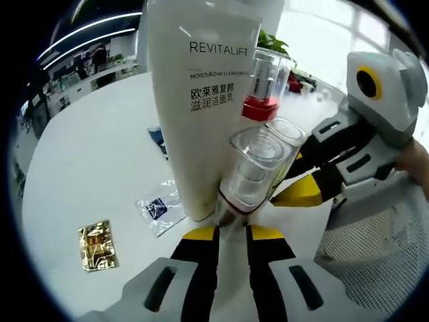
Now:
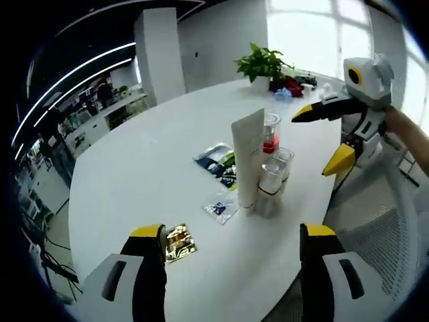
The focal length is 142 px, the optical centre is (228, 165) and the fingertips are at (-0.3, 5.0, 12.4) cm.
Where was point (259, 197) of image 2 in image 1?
[219, 209]
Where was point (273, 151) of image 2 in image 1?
[263, 121]
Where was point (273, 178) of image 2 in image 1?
[254, 178]
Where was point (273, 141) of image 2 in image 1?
[269, 100]
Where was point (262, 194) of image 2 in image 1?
[224, 207]
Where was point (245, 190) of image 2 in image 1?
[190, 192]
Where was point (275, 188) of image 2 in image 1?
[253, 202]
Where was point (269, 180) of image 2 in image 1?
[241, 181]
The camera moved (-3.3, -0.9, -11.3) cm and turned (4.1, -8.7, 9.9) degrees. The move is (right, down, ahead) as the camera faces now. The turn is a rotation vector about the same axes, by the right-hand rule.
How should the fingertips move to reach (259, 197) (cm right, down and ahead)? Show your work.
Same point in image 1: (219, 209)
Lens distortion: small
Corrected for the turn = (219, 209) rotated by (-4.1, 8.7, -9.9) degrees = (249, 220)
Shift in y = 220 - 197 = 23 px
Pixels from centre = 220 - 165 = 55 px
Depth = (focal length * move down - pixels from centre * move ahead) / shift = (142 * (-0.9) - 55 * (-11.3)) / 23 = (-127.8 - (-621.5)) / 23 = 493.7 / 23 = 21.5 cm
Right of the camera ~ 4.9 cm
Down from the camera ~ 5.0 cm
From the fingertips = (right, down, depth) - fingertips = (4.9, 5.0, 21.5) - (-0.3, 5.0, 12.4) = (5.2, 0.0, 9.1) cm
If I closed now, would that point be between the fingertips? no
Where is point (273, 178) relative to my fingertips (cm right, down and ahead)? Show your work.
Same point in image 1: (254, 178)
Lens distortion: too large to triangulate
Estimated depth ~ 17.5 cm
Right of the camera ~ 5.8 cm
Down from the camera ~ 1.6 cm
From the fingertips = (right, down, depth) - fingertips = (5.8, 1.6, 17.5) - (-0.3, 5.0, 12.4) = (6.1, -3.4, 5.1) cm
If I closed now, would that point be between the fingertips? no
